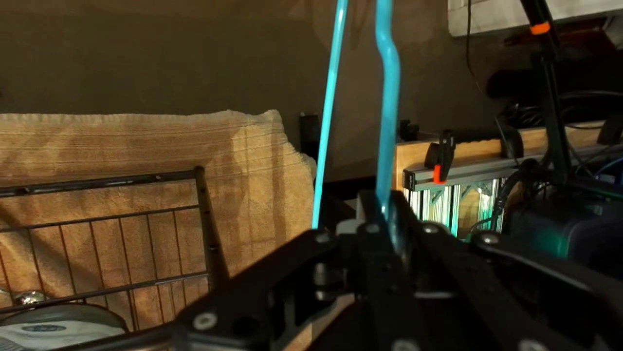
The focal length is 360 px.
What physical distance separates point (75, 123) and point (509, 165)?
0.798 meters

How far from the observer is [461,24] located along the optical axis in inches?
60.25

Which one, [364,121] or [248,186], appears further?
[364,121]

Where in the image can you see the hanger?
(390,87)

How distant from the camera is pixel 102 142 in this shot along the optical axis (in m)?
0.519

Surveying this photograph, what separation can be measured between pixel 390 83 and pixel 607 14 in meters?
1.482

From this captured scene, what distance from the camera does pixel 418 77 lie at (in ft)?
5.189

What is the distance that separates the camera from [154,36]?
118.4 centimetres

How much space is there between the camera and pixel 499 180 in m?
0.767

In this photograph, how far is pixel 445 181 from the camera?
71.0 cm

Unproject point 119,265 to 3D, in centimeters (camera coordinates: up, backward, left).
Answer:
(-13.9, -55.9, 30.4)

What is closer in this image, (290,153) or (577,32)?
(290,153)

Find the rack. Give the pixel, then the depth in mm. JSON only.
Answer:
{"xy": [210, 229], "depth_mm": 339}

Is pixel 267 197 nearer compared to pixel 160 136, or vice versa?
pixel 160 136

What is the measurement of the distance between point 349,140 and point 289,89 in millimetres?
333

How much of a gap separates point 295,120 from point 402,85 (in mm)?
512

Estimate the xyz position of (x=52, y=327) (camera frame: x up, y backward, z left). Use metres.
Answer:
(-0.100, -0.237, 0.173)

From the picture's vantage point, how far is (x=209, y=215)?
1.223 ft

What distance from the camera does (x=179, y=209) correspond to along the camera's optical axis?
56.5 cm
